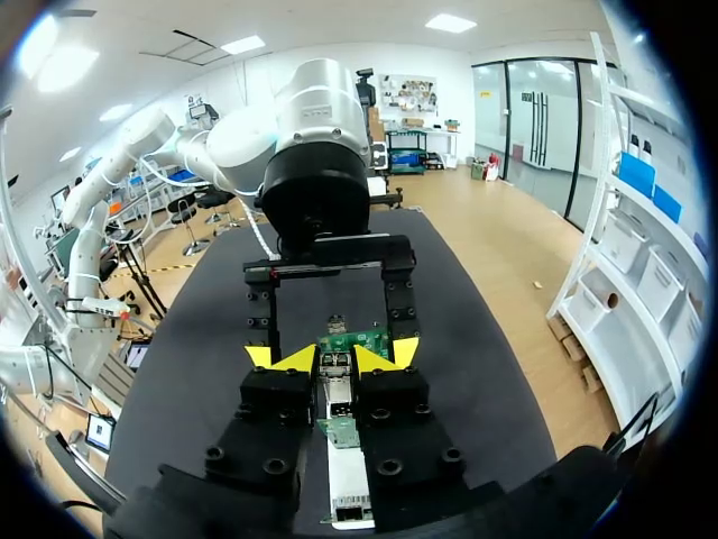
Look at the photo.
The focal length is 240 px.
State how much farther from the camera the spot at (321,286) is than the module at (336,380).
about 13.8 inches
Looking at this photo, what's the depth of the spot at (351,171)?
about 5.5 inches
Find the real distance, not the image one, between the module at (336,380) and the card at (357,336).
about 3.0 inches
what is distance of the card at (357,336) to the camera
about 7.8 inches
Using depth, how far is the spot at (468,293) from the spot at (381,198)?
about 64.9 inches
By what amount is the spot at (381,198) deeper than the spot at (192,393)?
about 65.4 inches
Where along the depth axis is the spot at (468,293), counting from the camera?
about 16.0 inches
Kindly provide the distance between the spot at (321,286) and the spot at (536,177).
about 150.8 inches
